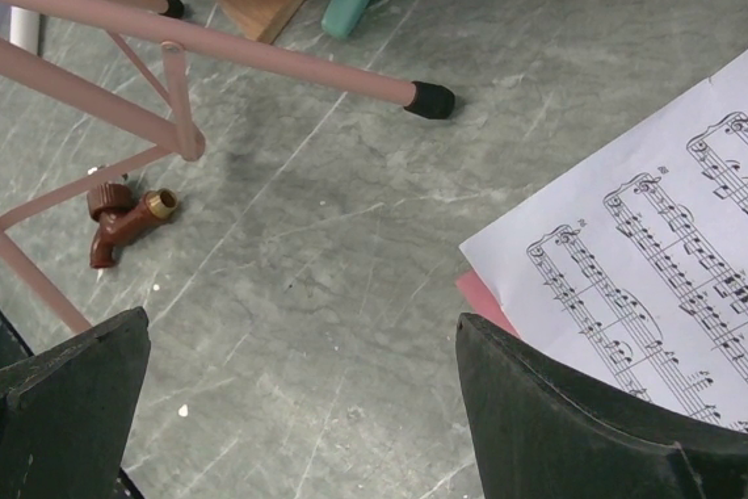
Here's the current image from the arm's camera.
Along the line the hand is pointing, how far ahead of the fingertips does the loose page at (726, 233) lie? No need to be exact.
Answer: 8 cm
To grab the loose page at (726, 233), do I steer left or right?
Answer: Right
